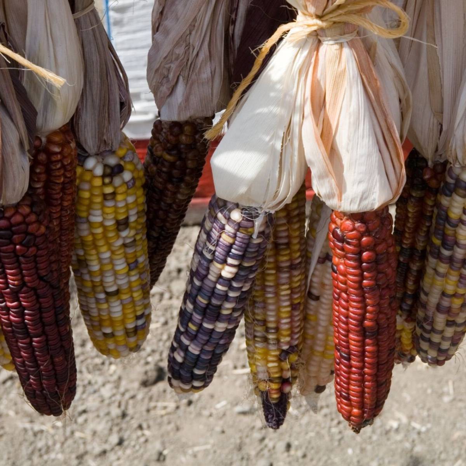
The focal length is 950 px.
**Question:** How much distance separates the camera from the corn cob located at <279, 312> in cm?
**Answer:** roughly 67.6 cm

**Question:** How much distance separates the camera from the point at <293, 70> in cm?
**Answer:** roughly 57.7 cm

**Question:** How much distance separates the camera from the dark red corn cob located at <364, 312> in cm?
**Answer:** roughly 61.6 cm

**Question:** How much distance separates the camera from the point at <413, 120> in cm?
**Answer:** roughly 63.4 cm

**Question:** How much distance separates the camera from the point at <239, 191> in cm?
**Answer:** roughly 59.6 cm

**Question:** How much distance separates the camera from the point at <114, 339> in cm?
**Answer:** roughly 72.4 cm

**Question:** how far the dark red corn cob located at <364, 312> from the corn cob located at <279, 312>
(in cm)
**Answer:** roughly 8.0 cm

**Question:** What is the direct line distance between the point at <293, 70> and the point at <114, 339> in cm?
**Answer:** roughly 26.5 cm

